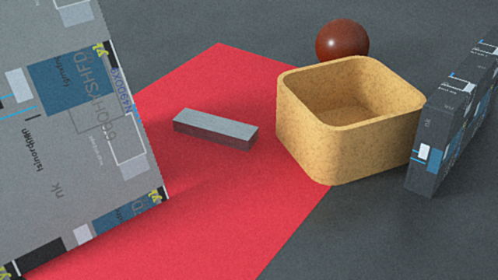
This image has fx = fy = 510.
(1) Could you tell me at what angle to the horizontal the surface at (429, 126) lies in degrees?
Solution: 90
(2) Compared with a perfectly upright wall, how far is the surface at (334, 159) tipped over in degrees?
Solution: 0
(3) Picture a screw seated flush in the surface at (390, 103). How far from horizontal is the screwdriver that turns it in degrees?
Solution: 0
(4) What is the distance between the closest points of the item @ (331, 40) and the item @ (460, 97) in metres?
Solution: 0.106
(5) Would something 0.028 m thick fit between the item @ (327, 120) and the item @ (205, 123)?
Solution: No
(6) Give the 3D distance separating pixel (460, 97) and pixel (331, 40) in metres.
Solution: 0.180
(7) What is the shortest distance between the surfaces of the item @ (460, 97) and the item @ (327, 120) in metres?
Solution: 0.009
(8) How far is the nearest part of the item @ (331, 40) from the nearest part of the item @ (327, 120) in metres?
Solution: 0.043
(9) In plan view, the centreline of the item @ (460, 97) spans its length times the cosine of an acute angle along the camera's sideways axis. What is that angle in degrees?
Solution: 53
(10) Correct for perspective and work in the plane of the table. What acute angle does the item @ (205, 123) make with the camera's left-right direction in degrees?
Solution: 25
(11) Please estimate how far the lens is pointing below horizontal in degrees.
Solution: 37
